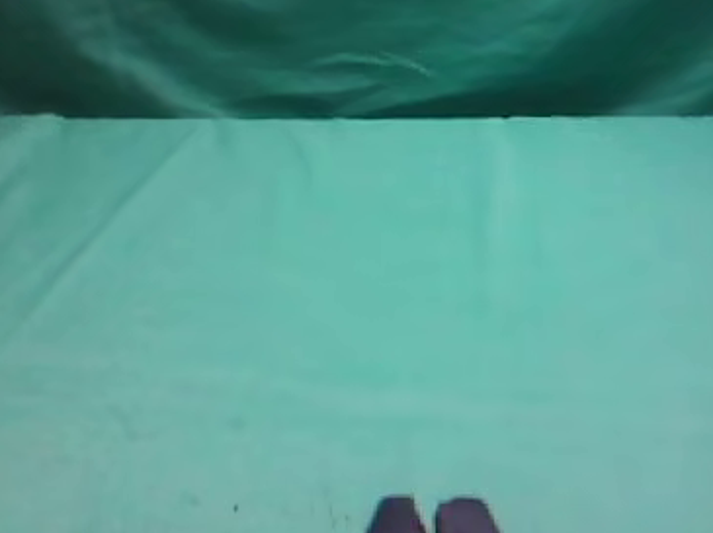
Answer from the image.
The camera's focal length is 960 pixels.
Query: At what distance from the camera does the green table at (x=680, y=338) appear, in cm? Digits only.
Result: 44.2
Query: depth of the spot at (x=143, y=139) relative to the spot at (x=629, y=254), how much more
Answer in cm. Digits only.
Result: 21.9
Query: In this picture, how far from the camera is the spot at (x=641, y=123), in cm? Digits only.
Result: 67.3
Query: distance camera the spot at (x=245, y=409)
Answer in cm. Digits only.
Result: 42.7
